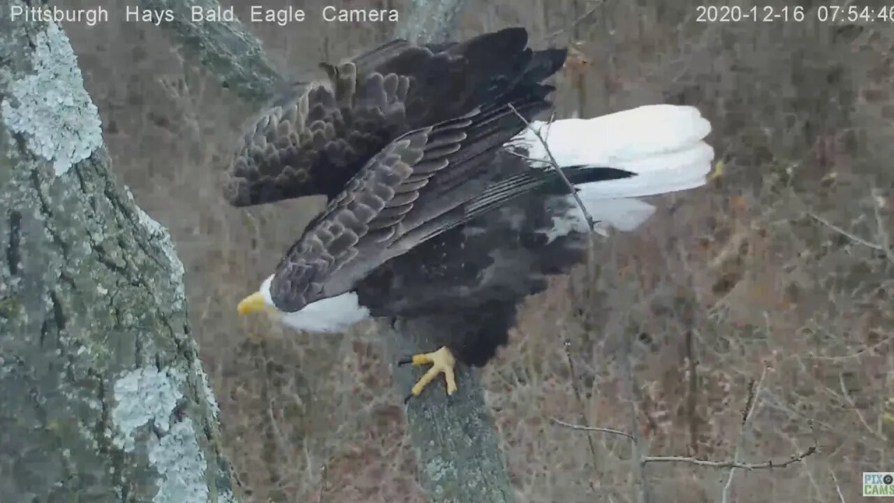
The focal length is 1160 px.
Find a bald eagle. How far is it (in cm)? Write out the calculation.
Pixel: (446, 185)
Endpoints: (232, 203), (707, 131)
Apparent size = sqrt((707 - 232)**2 + (203 - 131)**2) = 480 px
Actual size ~ 72.0 cm
Distance from the camera = focal length * actual size / apparent size = 1160 * 72.0 / 480 = 174.0 cm
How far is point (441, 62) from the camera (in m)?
1.708
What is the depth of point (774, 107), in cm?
215.2
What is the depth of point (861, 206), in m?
2.123
